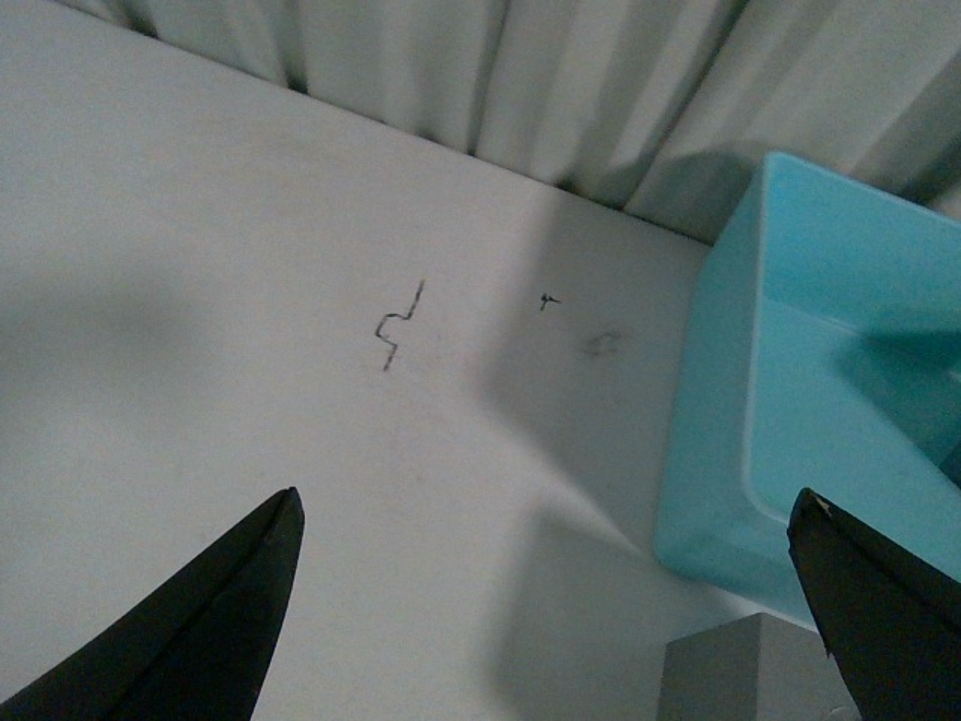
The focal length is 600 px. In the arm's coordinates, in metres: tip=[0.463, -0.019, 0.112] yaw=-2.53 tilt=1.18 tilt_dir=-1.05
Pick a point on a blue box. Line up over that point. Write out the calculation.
Blue box: pixel (822, 367)
Going straight down, the gripper lands at: (391, 691)
Error right in the image: about 0.268 m
Error up in the image: about 0.201 m
Image right, in the arm's axes = (cos(yaw), sin(yaw)) = (cos(-2.53), sin(-2.53)) = (-0.819, -0.574)
Image up, in the arm's axes = (-sin(yaw), cos(yaw)) = (0.574, -0.819)
Move = error right * image right + error up * image up = 0.268 * (-0.819, -0.574) + 0.201 * (0.574, -0.819) = (-0.104, -0.318) m
New position = tip + move = (0.463, -0.019) + (-0.104, -0.318) = (0.359, -0.337) m
Distance to move = sqrt((-0.104)^2 + (-0.318)^2) = 0.335 m
Lined up to begin with (within 0.02 m)? 0.335 >= 0.02, so no
